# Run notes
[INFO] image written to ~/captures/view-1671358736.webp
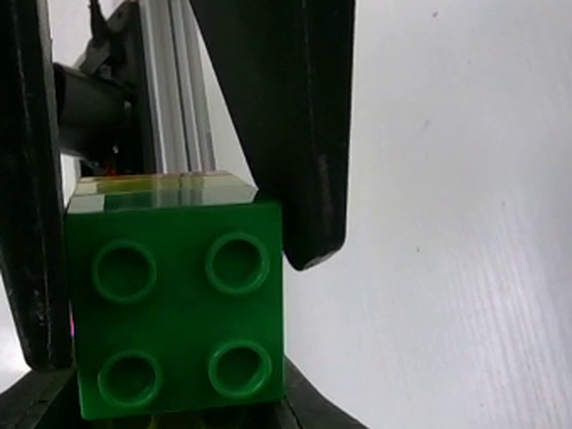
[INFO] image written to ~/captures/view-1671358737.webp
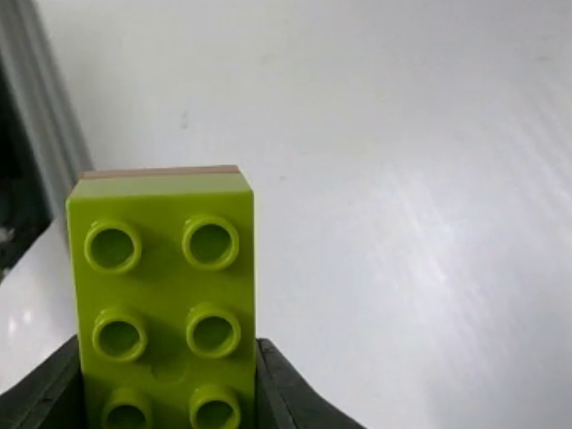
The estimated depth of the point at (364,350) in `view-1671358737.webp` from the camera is 28 cm.
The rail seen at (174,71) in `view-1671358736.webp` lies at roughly 47 cm from the camera.
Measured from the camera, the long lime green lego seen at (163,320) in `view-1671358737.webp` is 12 cm away.
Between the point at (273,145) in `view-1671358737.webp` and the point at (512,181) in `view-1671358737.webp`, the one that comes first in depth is the point at (512,181) in `view-1671358737.webp`.
